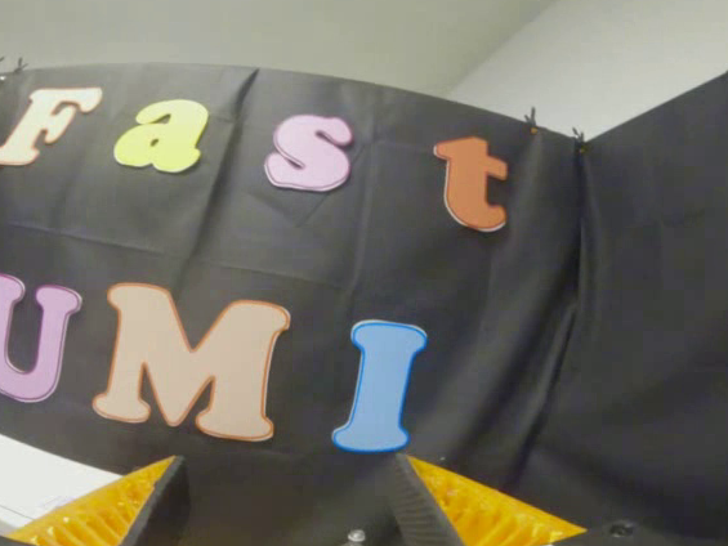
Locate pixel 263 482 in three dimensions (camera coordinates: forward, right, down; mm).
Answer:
(721, -189, 487)

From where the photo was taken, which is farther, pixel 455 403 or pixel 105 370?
pixel 455 403

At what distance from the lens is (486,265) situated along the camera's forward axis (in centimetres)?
92.9

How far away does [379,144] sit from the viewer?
3.174 feet

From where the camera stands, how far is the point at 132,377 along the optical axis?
705 mm

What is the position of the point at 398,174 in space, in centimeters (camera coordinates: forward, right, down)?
(94.5, 8.7, -26.2)

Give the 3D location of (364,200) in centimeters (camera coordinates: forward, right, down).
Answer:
(91.2, 0.3, -18.5)

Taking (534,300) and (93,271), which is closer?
(93,271)

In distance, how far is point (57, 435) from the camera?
0.630m

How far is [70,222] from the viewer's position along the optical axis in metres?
0.748

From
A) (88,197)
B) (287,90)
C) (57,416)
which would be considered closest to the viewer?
(57,416)

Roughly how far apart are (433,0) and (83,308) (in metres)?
2.048

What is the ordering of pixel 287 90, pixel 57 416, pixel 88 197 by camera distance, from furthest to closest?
1. pixel 287 90
2. pixel 88 197
3. pixel 57 416

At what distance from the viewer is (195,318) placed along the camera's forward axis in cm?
76.7

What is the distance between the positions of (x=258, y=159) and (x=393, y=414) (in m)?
0.707

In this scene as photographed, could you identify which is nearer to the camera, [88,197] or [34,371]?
[34,371]

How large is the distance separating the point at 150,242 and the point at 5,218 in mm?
422

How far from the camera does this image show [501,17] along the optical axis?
5.167 feet

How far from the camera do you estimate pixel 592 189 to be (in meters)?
0.948

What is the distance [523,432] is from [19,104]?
5.504 feet

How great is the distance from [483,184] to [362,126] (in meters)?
0.341

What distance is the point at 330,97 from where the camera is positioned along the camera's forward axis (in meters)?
0.998

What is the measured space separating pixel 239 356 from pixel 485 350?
20.42 inches
